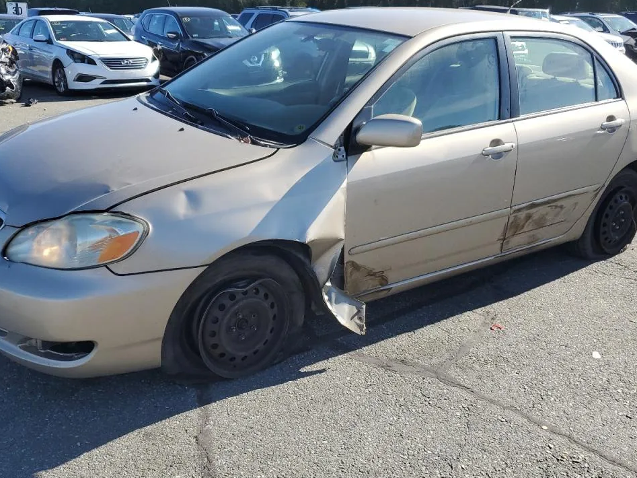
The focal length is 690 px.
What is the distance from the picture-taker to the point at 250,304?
10.4ft

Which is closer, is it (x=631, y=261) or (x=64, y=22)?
(x=631, y=261)

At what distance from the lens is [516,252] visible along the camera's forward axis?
4.34m

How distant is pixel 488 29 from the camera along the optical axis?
13.2 ft

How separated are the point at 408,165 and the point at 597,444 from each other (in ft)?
5.09

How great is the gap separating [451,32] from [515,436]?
2.16 m

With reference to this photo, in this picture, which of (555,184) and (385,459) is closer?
(385,459)

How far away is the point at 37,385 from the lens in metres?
3.17

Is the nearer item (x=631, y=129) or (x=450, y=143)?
(x=450, y=143)

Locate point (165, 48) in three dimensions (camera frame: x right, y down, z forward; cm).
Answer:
(-341, -422, 1521)

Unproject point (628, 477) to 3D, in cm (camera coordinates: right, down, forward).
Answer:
(123, 95, 278)

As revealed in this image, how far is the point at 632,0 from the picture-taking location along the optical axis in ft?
173

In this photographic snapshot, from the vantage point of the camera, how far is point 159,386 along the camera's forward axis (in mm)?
3224

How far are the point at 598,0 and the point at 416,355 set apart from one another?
57701 mm

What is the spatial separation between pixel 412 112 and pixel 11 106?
10078 millimetres

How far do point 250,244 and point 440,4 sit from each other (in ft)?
188

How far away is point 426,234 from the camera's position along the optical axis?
3736 millimetres

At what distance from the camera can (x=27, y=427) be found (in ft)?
9.44

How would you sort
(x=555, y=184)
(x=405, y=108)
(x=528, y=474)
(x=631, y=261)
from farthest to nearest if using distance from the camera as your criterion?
(x=631, y=261)
(x=555, y=184)
(x=405, y=108)
(x=528, y=474)

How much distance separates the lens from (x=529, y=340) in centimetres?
384

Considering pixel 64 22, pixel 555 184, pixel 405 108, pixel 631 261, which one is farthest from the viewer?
pixel 64 22

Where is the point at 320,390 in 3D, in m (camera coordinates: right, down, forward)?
(0.01, 0.71, 3.27)

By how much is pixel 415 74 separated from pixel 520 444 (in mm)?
1906
